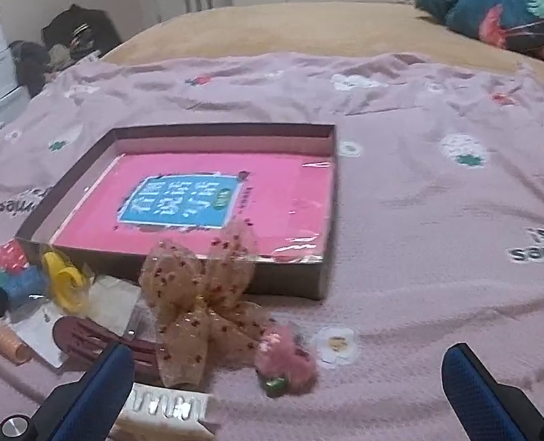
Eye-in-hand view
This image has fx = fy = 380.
* **the point at column 225, row 187 depth from viewpoint:** 0.41 metres
* **proximity winner the point at column 397, row 330 vs the point at column 374, row 396:** the point at column 374, row 396
* **the dotted fabric bow distance from lens:** 0.23 metres
